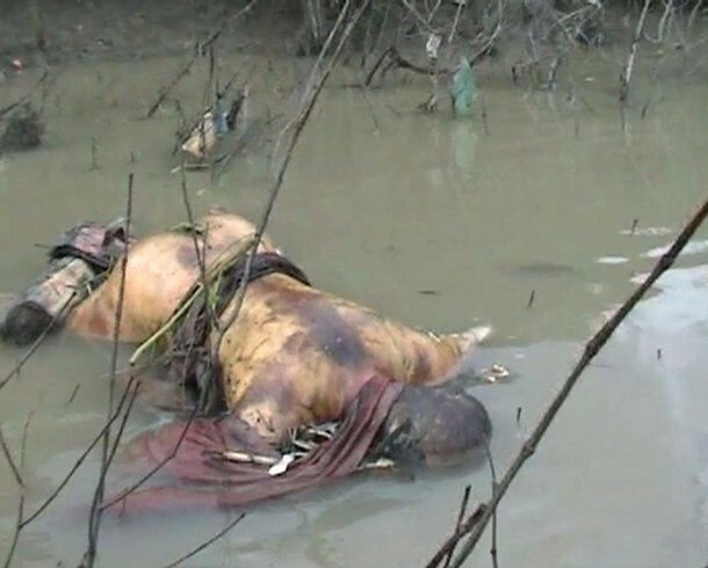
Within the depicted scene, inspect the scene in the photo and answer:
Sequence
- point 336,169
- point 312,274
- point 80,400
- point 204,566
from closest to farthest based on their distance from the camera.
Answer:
point 204,566, point 80,400, point 312,274, point 336,169

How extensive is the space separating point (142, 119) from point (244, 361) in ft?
19.5

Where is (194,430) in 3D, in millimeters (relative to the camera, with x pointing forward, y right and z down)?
(5700, -380, 349)

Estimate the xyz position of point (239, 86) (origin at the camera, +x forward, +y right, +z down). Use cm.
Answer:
(1277, -61, -105)

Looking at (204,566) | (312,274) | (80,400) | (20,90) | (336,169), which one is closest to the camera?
(204,566)

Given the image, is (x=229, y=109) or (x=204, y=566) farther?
(x=229, y=109)

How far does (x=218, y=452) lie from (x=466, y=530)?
319 cm

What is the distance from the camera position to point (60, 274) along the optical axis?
7397 millimetres

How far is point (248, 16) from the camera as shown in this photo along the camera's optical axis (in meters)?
15.5

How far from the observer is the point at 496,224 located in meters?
8.59

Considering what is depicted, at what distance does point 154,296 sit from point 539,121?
4.76 meters

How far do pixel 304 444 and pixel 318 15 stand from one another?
850 centimetres

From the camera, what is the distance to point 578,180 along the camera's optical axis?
9.51 m

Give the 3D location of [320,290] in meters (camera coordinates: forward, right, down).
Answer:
(7.08, -0.10, 0.02)

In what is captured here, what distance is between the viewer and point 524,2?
44.8 feet

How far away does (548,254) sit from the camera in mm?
7986

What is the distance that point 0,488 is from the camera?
5583mm

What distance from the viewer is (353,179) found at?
9748mm

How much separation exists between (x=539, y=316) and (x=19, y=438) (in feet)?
5.87

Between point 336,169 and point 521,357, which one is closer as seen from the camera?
point 521,357

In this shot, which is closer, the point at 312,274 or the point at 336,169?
the point at 312,274

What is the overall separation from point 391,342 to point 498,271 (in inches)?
68.2

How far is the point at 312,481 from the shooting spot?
5463mm
